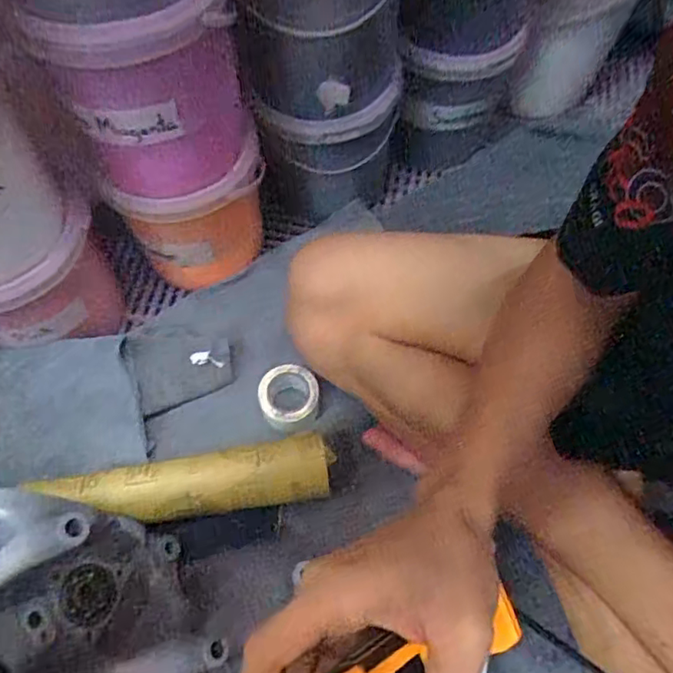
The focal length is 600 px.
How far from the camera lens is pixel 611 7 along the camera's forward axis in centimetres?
67.8

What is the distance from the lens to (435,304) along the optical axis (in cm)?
51.1

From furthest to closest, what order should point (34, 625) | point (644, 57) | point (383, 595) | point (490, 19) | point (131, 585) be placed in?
point (644, 57)
point (490, 19)
point (131, 585)
point (34, 625)
point (383, 595)

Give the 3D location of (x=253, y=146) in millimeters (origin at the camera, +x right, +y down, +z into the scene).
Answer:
(-79, -181, 569)

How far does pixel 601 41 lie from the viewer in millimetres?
718

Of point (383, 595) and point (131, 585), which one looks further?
point (131, 585)

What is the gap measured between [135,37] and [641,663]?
22.74 inches

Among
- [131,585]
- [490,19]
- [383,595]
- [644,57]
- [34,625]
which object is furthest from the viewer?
[644,57]

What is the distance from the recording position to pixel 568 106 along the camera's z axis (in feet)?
2.60

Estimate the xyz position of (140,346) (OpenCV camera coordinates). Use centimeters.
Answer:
(-19.5, 1.0, 59.6)

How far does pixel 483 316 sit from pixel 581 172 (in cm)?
50.3

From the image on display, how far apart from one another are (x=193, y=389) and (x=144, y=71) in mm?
308

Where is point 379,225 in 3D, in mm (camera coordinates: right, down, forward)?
(57, -145, 779)

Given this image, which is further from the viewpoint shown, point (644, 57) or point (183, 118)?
point (644, 57)

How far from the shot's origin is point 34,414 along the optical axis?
567 mm

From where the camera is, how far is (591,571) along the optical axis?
48.7 cm

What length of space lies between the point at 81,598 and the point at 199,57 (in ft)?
1.44

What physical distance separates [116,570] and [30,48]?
0.41 m

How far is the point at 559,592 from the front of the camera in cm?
48.9

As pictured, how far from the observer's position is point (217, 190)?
542 mm

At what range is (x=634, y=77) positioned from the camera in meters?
0.82

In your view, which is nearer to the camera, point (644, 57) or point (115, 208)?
point (115, 208)

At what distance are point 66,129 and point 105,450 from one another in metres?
0.30
